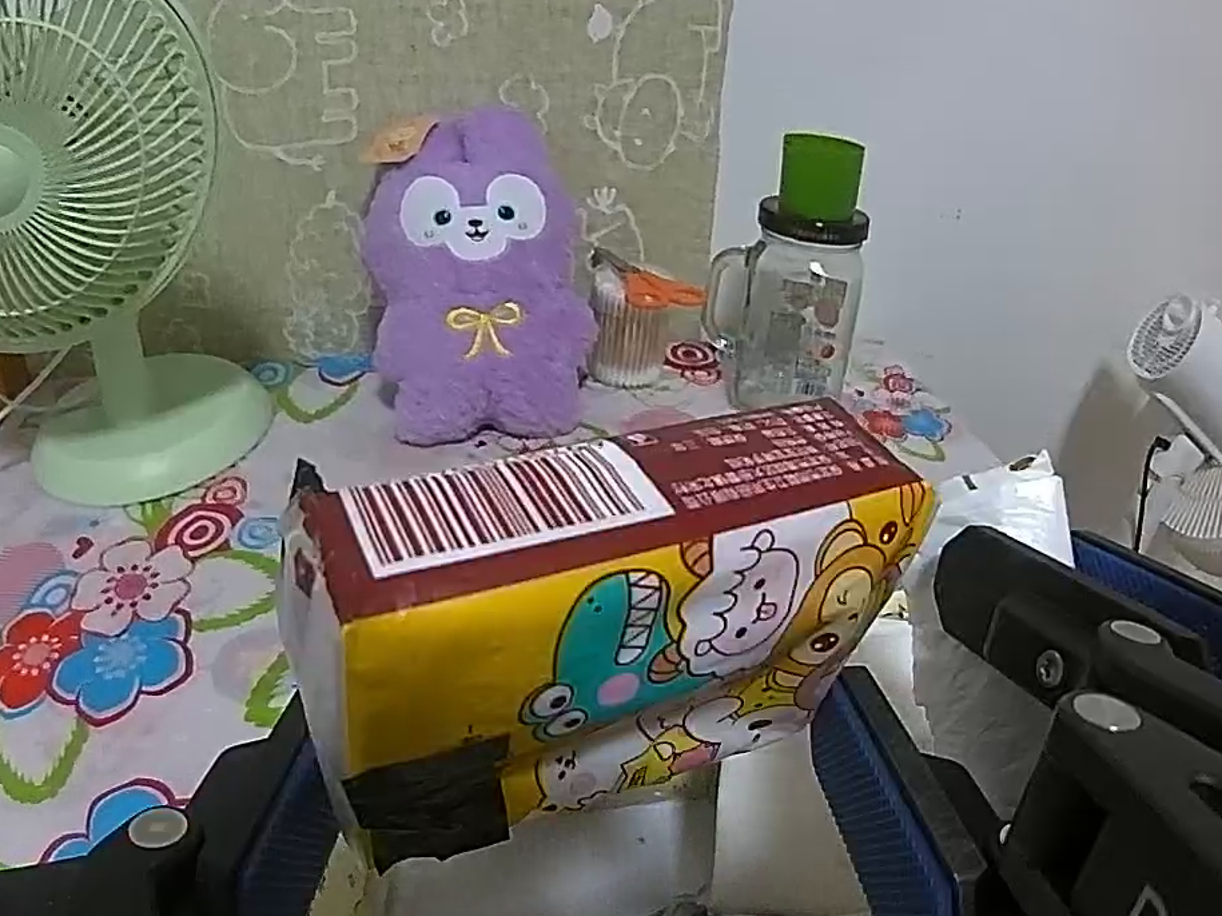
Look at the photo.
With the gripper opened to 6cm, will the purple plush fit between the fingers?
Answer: No
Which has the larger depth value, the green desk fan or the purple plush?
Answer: The purple plush
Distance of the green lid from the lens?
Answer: 47.4cm
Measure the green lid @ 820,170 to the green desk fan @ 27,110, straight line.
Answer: 44.2cm
